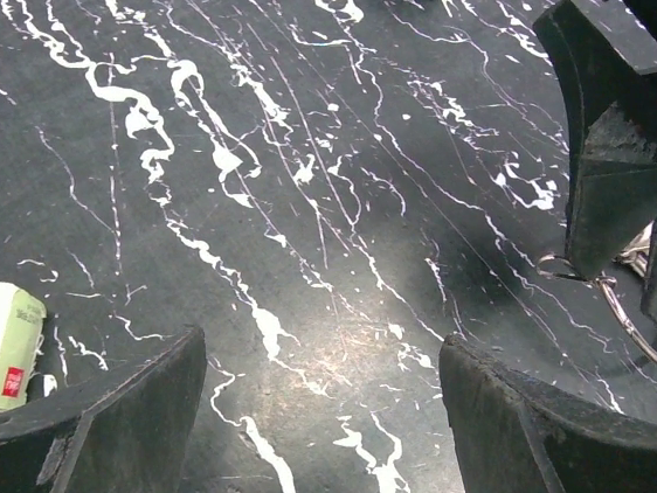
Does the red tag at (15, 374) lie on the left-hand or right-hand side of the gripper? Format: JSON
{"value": "left"}

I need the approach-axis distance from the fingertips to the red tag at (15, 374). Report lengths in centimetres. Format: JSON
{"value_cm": 1.8}

